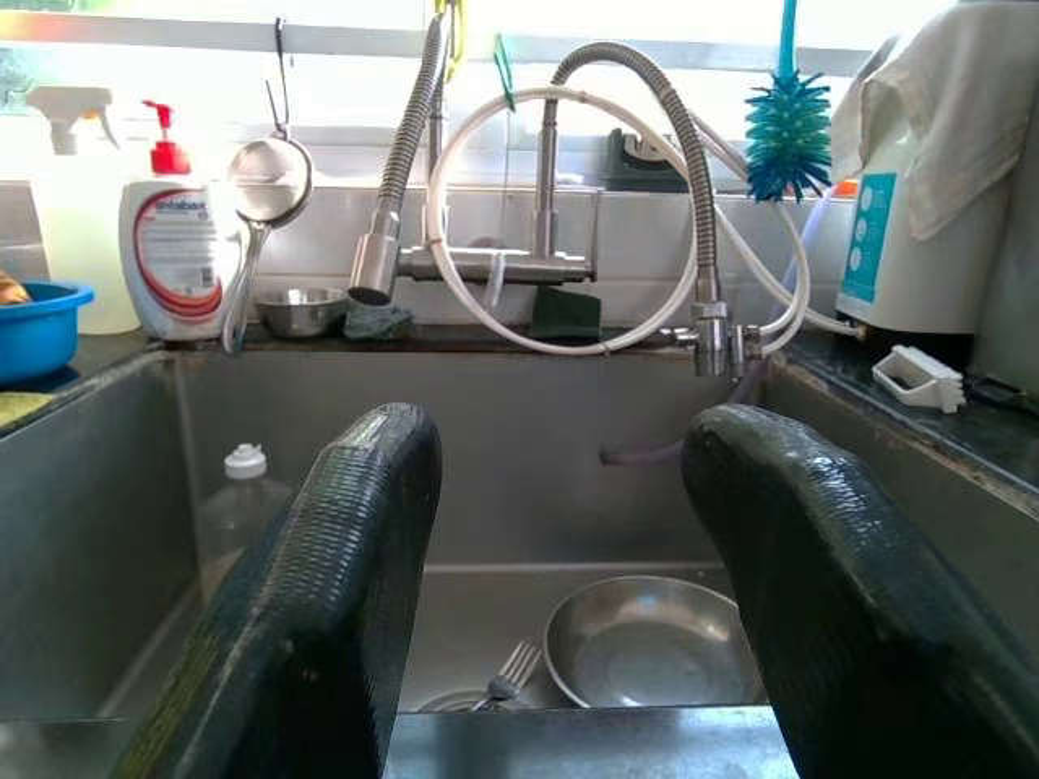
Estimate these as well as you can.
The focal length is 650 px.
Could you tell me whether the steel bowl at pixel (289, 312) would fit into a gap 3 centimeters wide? No.
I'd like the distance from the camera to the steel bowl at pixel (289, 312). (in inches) 21.5 inches.
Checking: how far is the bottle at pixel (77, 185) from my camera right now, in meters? 0.523 meters.
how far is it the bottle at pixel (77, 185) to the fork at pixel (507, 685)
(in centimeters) 51.7 centimeters.
